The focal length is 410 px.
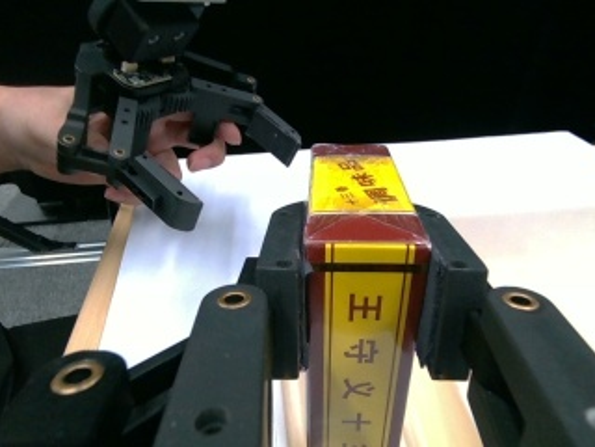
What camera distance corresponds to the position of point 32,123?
25.9 cm

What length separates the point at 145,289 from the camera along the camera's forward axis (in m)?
0.278

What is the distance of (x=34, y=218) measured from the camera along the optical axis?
1378mm

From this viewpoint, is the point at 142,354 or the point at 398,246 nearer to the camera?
the point at 398,246

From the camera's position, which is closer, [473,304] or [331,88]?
[473,304]

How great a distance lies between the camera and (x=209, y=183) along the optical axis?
0.386 m

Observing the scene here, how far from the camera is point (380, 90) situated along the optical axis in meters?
0.992

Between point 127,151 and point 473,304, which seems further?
point 127,151

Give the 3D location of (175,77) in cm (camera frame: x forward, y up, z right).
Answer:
(24.6, 8.8, -7.3)

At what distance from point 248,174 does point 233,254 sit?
0.383ft

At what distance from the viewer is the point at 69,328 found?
1.125ft

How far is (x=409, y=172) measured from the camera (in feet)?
1.291

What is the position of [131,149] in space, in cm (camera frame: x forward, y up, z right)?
(20.5, 3.6, -8.2)

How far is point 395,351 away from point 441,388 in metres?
0.133

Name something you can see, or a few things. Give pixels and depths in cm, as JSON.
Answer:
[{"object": "box", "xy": [363, 187], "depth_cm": 10.1}]

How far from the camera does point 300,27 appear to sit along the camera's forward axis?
2.892 feet

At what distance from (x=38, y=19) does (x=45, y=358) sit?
0.739 metres

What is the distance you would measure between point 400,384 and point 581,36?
125.6 cm
